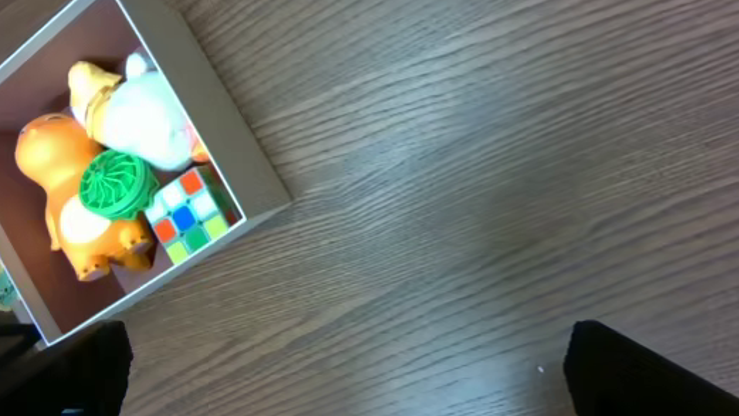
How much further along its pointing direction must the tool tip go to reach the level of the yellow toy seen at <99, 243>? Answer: about 8.9 inches
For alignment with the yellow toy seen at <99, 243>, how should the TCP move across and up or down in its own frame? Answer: 7.4 inches left / 4.8 inches down
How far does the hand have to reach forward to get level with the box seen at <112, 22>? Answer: about 11.4 inches
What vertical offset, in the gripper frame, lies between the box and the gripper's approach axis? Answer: 1.4 inches up
